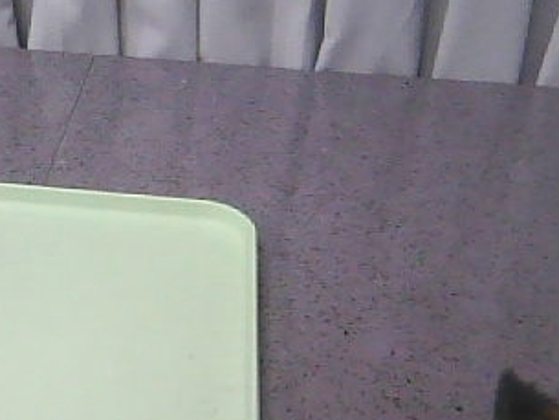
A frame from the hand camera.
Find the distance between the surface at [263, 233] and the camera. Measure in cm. 55.6
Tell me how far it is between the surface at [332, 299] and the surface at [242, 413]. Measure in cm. 11.0
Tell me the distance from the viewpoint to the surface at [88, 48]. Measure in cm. 77.7
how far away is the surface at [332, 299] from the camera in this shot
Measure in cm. 50.6
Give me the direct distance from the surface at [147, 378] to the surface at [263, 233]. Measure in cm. 15.2
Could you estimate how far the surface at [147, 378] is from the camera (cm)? 42.9
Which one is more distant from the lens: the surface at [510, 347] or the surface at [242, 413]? surface at [510, 347]
